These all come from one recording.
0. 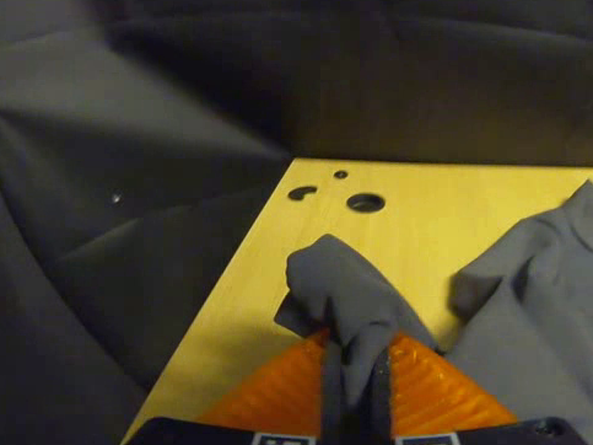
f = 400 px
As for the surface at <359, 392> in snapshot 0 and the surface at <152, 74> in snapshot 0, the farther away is the surface at <152, 74> in snapshot 0.
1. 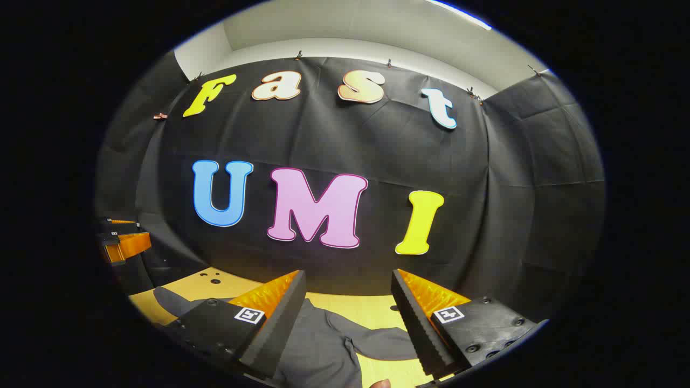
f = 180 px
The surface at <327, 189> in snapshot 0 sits 57.2 cm from the camera.
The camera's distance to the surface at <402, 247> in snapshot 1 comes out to 63.8 cm.
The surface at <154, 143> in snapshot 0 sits 55.2 cm from the camera.
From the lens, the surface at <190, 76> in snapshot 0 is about 51.2 cm away.
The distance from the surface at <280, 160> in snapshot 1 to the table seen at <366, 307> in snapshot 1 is 75.1 cm.
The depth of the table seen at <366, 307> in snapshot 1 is 59.0 cm.
